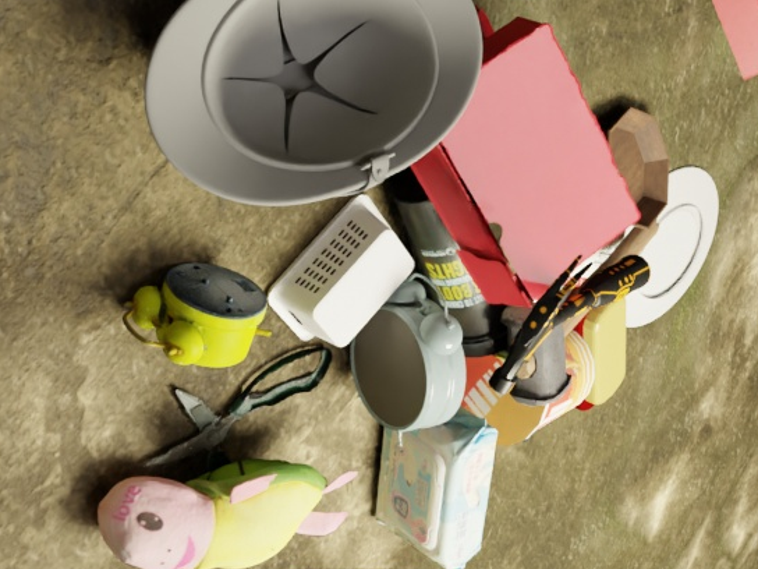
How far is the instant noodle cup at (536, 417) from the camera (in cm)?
134.2
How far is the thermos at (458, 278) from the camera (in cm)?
119.9
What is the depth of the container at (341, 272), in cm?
112.8
